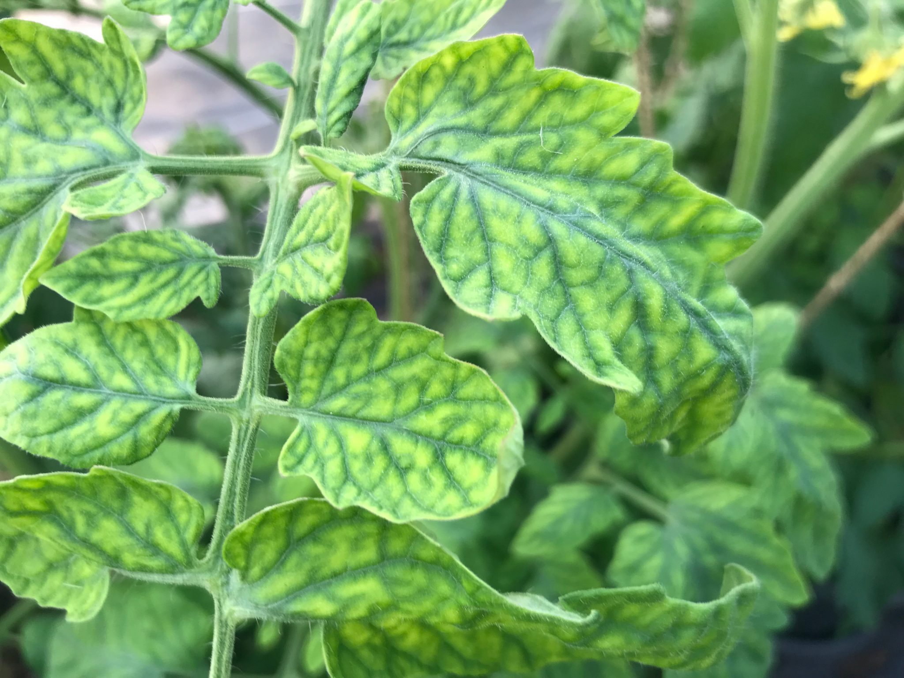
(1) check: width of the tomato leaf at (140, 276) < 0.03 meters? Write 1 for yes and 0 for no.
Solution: 1
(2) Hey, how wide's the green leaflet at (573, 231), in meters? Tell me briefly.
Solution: Side to side, the width of the green leaflet at (573, 231) is about 0.046 meters.
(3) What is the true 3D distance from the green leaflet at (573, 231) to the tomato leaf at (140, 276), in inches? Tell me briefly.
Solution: Straight-line distance, the green leaflet at (573, 231) to the tomato leaf at (140, 276): 3.2 inches.
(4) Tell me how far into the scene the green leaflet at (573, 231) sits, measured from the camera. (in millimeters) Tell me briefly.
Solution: In camera coordinates, the green leaflet at (573, 231) has a depth of 206 millimeters.
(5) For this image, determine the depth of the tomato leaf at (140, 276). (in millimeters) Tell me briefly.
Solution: Along the camera's viewing axis, the tomato leaf at (140, 276) is 217 millimeters out.
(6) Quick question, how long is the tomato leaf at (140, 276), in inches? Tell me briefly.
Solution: The estimated length of the tomato leaf at (140, 276) is 1.3 inches.
